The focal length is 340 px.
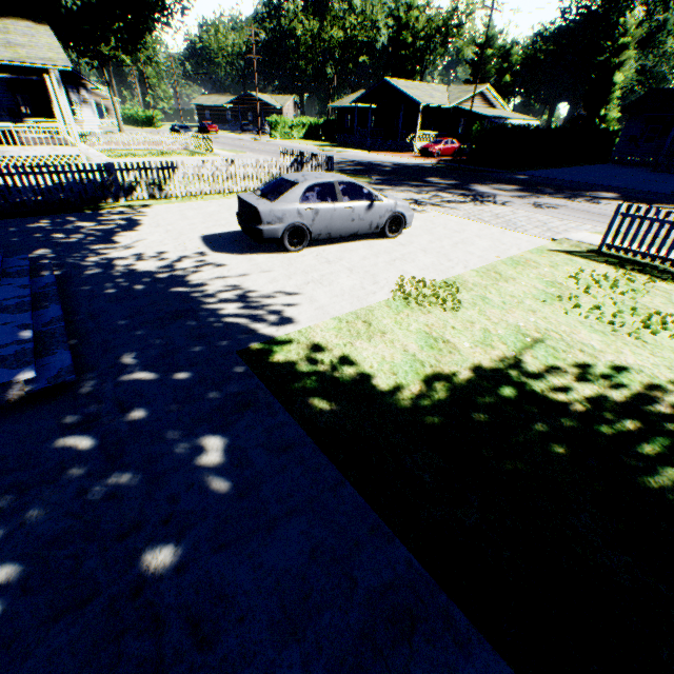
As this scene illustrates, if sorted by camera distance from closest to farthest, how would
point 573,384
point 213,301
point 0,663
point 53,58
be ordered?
point 0,663
point 573,384
point 213,301
point 53,58

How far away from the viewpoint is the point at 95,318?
539cm

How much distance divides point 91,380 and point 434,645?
4.40 metres

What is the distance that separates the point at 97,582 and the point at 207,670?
40.1 inches

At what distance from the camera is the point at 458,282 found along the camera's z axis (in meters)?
7.16

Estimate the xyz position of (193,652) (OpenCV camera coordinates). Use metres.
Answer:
(-0.89, 1.96, 2.09)

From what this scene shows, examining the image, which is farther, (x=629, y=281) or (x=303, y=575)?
(x=629, y=281)

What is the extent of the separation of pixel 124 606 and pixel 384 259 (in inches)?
293

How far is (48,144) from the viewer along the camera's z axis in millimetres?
19422

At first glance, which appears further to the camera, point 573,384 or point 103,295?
point 103,295

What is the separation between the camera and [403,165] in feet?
85.5

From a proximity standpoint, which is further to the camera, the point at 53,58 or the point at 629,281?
the point at 53,58

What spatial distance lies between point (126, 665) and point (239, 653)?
0.66 m

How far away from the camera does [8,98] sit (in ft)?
82.3

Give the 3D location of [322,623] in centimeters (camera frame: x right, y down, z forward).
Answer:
(-9, 190, 223)

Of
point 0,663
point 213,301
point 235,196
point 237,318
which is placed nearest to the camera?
point 0,663

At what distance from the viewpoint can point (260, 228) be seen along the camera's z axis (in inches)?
303

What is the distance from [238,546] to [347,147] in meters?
45.5

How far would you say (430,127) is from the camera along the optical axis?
49.2 m

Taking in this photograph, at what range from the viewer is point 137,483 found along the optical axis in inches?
119

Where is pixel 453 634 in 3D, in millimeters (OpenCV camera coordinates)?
(764, 1954, 2213)

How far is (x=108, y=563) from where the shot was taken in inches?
97.7

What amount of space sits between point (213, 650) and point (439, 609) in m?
1.50
